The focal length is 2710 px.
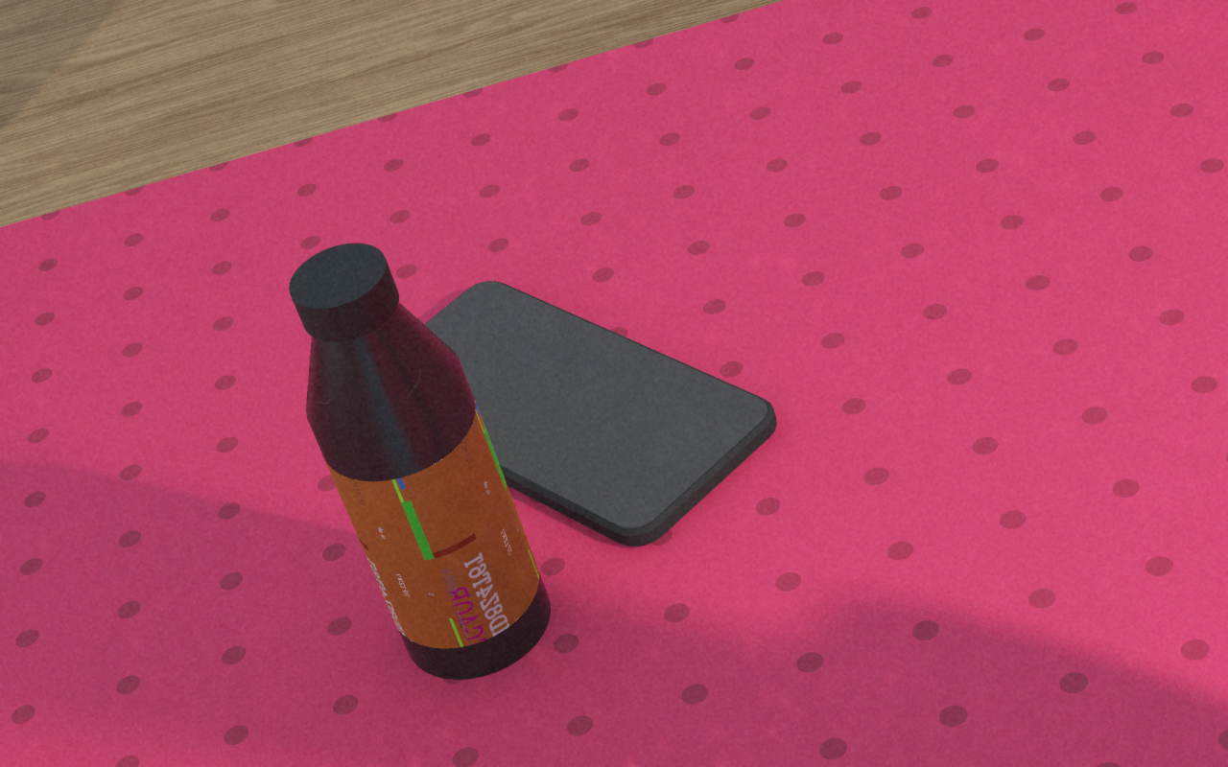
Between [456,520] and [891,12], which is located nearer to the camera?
[456,520]

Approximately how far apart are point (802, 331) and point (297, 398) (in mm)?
191

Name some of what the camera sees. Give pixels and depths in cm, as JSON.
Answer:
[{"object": "phone", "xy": [597, 413], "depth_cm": 94.4}]

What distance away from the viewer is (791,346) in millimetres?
959

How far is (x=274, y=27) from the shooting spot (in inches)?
100.68

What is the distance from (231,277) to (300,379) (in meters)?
0.081

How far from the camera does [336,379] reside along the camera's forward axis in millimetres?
804

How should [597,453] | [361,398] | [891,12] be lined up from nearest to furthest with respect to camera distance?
[361,398]
[597,453]
[891,12]

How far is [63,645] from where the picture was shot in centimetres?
93.5

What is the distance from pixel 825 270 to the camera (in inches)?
38.82

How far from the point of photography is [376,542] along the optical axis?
2.755ft

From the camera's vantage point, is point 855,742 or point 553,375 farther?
point 553,375

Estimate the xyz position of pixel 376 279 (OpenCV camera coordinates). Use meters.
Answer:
(-0.069, -0.030, 0.792)

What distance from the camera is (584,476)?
921 mm

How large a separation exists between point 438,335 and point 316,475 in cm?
7.2

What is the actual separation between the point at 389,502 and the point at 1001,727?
0.641ft

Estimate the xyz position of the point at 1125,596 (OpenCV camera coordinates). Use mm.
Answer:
(157, 65, 830)

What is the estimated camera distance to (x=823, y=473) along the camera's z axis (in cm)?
90.5
